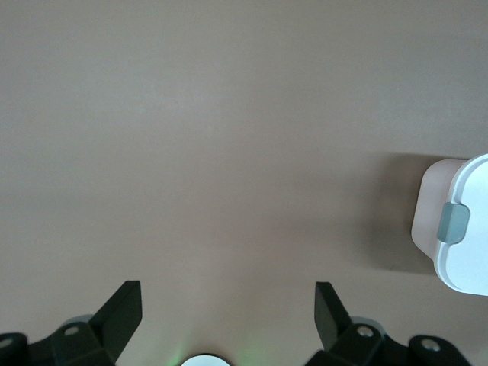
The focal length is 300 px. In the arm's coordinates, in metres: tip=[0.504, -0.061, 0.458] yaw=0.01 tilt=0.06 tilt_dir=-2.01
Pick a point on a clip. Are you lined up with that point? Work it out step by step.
Clip: pixel (454, 223)
Going straight down, the gripper lands at: (247, 184)
Error right in the image ≈ 0.330 m
Error up in the image ≈ -0.044 m
Image right, in the arm's axes = (cos(yaw), sin(yaw)) = (cos(0.01), sin(0.01)) = (1.000, 0.010)
Image up, in the arm's axes = (-sin(yaw), cos(yaw)) = (-0.010, 1.000)
Move = error right × image right + error up × image up = 0.330 × (1.000, 0.010) + (-0.044) × (-0.010, 1.000) = (0.330, -0.041) m
New position = tip + move = (0.504, -0.061) + (0.330, -0.041) = (0.834, -0.102) m
Distance to move = √(0.330² + (-0.041)²) = 0.333 m
Lined up (within 0.02 m)? 0.333 ≥ 0.02, so no
